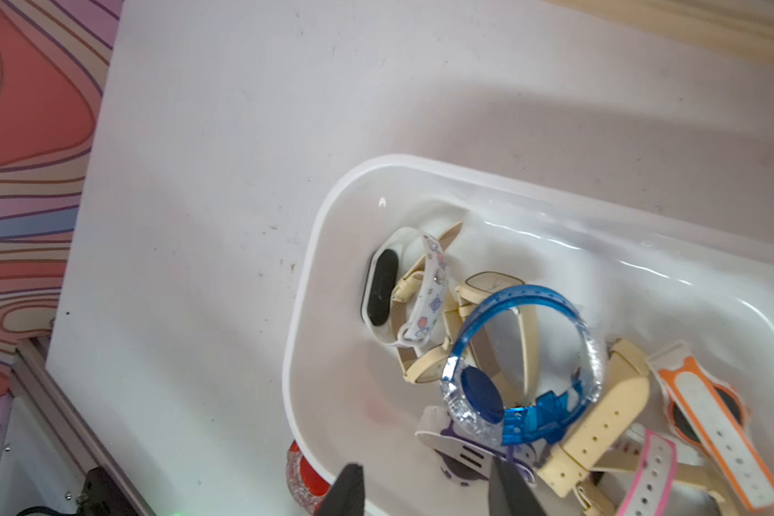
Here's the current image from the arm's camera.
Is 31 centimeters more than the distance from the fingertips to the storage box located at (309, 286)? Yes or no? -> Yes
